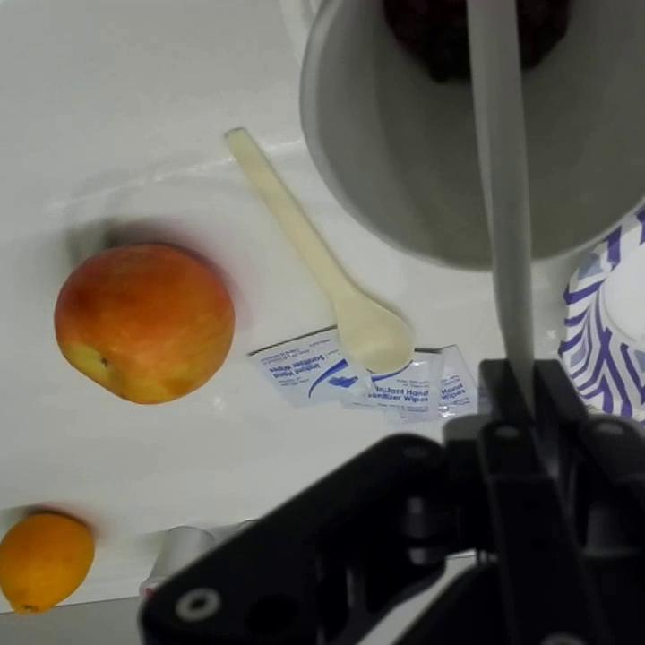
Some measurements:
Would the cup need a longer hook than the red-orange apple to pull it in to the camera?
No.
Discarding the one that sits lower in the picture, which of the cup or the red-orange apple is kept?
The cup.
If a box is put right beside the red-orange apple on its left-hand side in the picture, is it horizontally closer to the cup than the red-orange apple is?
No.
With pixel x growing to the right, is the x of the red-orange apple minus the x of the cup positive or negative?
Negative.
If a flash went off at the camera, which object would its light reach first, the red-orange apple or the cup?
The cup.
